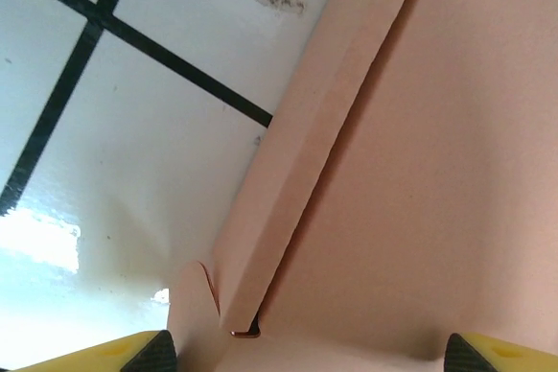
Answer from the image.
Determine the axial distance between the fingertips and the long narrow side strip at (307,171).

0.009 m.

Need the left-right offset of the long narrow side strip at (307,171) wrt the fingertips.

Left: 0.001 m.

Seen from my wrist camera, is the long narrow side strip at (307,171) above or below my line, and how far?

Up: 0.043 m.

